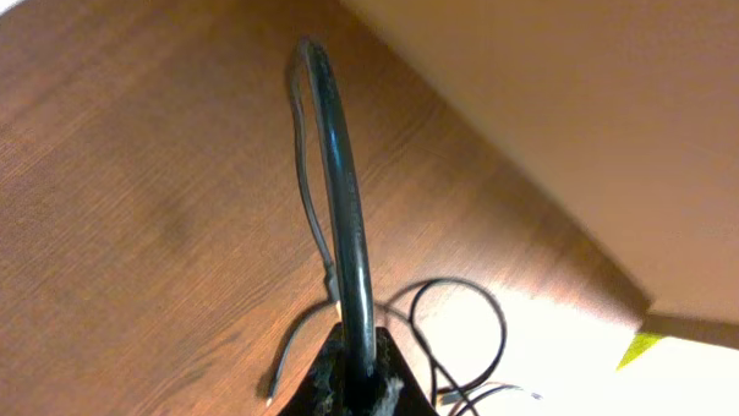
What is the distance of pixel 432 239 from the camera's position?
48.2 centimetres

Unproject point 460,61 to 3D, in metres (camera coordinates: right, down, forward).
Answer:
(0.105, -0.168, 0.456)

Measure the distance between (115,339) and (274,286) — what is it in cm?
16.3

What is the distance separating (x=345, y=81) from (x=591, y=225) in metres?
0.365

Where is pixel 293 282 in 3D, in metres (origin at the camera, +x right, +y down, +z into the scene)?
(-0.085, 0.082, 0.439)

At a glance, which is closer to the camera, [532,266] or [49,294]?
[49,294]

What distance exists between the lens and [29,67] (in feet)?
1.364

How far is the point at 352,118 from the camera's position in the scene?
48.6 cm

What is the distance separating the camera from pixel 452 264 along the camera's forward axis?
0.483m

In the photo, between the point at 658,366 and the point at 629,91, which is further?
the point at 658,366

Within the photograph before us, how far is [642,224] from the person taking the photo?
1.471ft

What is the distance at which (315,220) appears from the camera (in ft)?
1.489

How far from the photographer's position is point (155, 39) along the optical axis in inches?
17.67

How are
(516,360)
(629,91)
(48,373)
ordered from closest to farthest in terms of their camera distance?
(629,91), (48,373), (516,360)

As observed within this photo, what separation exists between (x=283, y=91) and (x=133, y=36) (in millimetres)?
177

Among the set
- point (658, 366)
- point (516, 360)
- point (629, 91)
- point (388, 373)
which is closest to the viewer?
point (388, 373)

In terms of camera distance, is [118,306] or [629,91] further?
[118,306]

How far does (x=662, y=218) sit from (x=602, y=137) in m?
0.115

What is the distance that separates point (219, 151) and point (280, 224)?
4.24 inches

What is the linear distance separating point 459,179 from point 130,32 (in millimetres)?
423

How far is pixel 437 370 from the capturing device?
45.8 cm

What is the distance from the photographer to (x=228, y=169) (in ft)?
1.453

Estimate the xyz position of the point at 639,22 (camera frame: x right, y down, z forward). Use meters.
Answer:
(0.202, -0.139, 0.296)
